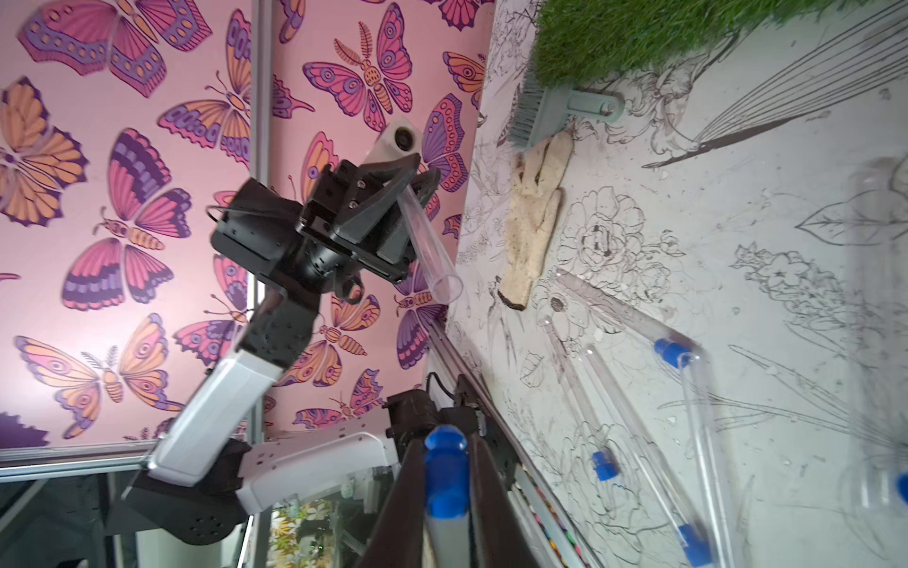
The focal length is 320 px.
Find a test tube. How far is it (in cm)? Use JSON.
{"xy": [578, 401], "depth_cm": 33.1}
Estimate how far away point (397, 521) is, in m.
0.066
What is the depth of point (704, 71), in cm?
23.6
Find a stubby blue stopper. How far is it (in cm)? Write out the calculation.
Pixel: (446, 442)
Opposite edges: (426, 472), (469, 471)
Size in pixels = sqrt((469 - 426)**2 + (472 - 471)**2) = 43 px
Real size ~ 1.1 cm
Depth = focal length * real size / size in pixels = 320 * 1.1 / 43 = 8.2 cm
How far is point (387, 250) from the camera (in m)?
0.256
